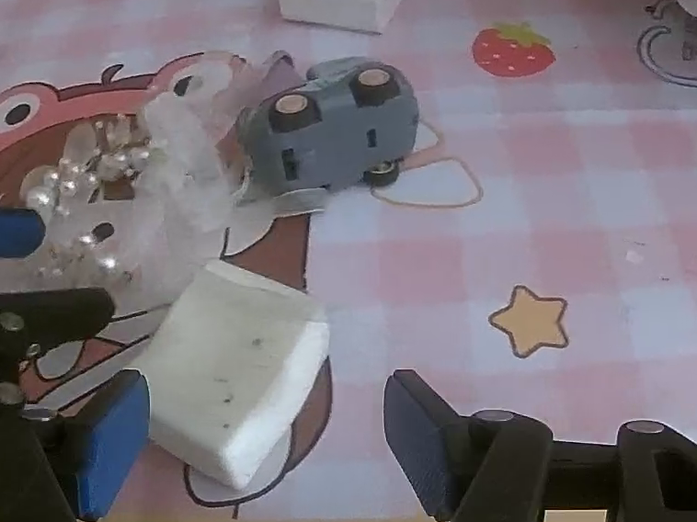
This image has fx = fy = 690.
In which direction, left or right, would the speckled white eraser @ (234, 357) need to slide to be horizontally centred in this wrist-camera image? right
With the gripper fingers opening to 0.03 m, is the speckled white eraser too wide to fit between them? yes
